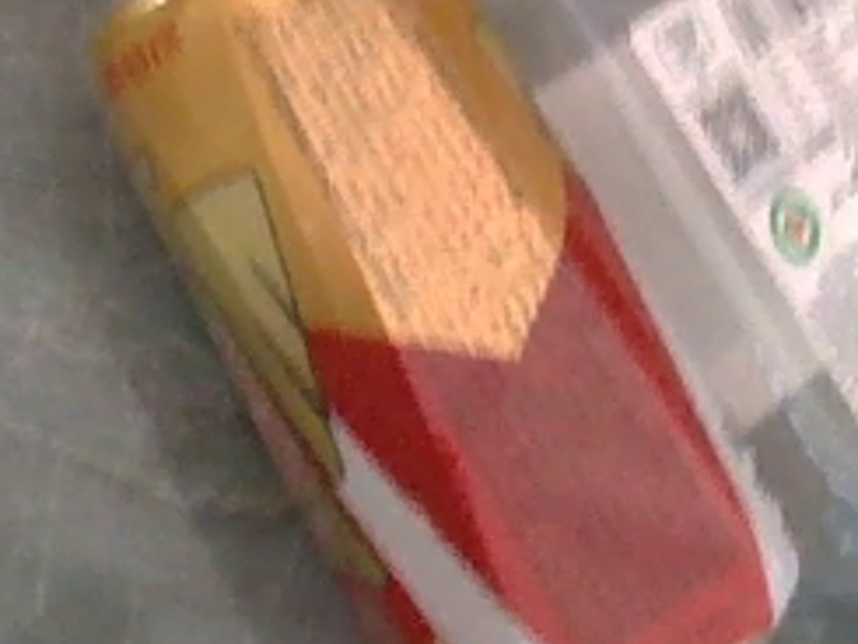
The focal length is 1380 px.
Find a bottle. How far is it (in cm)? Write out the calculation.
Pixel: (499, 456)
Edge pixels: (213, 326), (547, 134)
Size in pixels = √((547 - 213)² + (326 - 134)²) = 385 px
Real size ≈ 6.2 cm
Distance from the camera = focal length × real size / size in pixels = 1380 × 6.2 / 385 = 22.2 cm
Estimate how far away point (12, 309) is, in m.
0.245
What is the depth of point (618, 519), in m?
0.209
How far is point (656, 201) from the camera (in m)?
0.245
